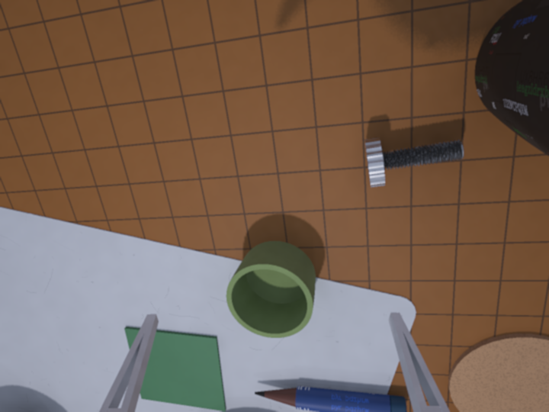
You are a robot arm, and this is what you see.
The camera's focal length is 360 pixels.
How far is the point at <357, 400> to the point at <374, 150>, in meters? ~0.21 metres
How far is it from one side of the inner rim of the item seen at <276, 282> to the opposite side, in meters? ~0.05 metres
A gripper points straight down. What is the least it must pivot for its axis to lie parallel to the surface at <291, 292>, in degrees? ~90 deg
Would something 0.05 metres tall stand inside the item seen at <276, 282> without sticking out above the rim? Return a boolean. false
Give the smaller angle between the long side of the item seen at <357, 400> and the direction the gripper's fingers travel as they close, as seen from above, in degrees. ~5 deg
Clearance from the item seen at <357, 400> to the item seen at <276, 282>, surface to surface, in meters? ~0.08 metres
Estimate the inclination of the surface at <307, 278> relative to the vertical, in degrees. ~1 deg
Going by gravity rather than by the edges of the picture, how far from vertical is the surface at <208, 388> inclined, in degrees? ~90 deg
